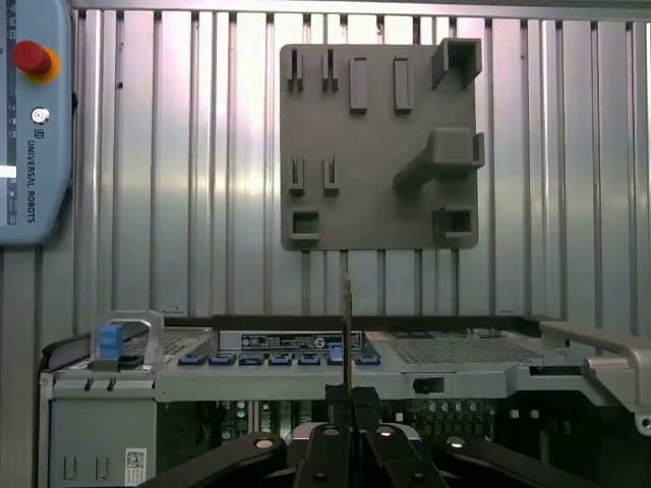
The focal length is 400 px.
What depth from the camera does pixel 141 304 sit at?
418mm

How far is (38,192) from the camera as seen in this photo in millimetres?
383

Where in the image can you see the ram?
(346,325)

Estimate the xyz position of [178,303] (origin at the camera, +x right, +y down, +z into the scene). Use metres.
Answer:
(-0.151, 0.056, 0.419)

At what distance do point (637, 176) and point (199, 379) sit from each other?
1.609 feet

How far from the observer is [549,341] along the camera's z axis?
1.166 feet

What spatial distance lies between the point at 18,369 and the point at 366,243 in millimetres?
382

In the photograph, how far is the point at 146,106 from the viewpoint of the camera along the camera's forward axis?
1.391 ft

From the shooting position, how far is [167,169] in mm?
423

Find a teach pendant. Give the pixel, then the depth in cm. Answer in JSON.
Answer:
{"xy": [31, 122], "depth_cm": 38.5}

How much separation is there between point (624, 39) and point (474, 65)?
0.646 feet

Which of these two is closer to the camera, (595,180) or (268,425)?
(268,425)

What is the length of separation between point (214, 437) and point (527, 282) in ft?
1.179

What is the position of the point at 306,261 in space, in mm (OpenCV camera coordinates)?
(-18, 12, 425)

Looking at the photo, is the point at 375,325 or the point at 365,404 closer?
the point at 365,404

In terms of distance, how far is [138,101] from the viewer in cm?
42.4

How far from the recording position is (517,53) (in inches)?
17.27

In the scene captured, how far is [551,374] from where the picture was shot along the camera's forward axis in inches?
10.84
